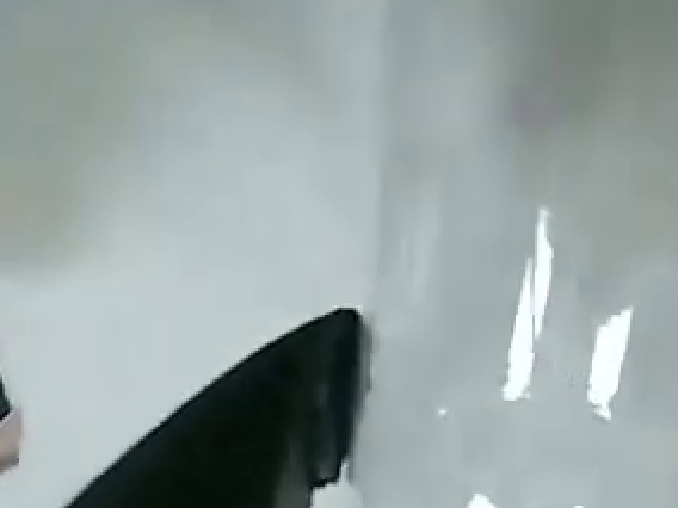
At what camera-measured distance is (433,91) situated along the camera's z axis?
140 mm

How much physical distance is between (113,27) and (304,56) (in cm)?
3.1

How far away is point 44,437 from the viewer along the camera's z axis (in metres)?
0.23

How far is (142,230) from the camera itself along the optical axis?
0.597 feet

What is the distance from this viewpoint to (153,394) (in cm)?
20.4

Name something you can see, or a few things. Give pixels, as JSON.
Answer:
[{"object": "uncapped bottle", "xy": [607, 141]}]

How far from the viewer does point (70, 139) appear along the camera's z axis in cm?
17.7

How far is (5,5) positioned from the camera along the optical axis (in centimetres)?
16.8

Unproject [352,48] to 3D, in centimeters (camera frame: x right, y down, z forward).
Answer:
(0.2, -2.8, 14.5)

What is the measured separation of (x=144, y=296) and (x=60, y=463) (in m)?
0.06

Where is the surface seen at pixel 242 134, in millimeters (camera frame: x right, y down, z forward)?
(-14, -18, 162)

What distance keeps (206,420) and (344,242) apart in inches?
1.90

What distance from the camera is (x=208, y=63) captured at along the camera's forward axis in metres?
0.16

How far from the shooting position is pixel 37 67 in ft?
0.56

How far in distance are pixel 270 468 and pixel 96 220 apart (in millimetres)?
80
